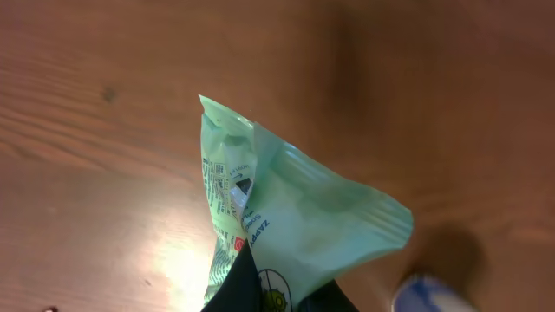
Lateral shift needed to align the end effector with the packet at (298, 204)?
Answer: right 7 millimetres
From where this photo was taken, how far away is the packet at (298, 204)?
Options: 80 millimetres | 237 millimetres | 407 millimetres | 138 millimetres
Answer: 80 millimetres
In the gripper frame, how far must I translate up or down so I'm aligned with the packet at (298, 204)?
Options: up 25 millimetres | down 25 millimetres
Answer: up 25 millimetres
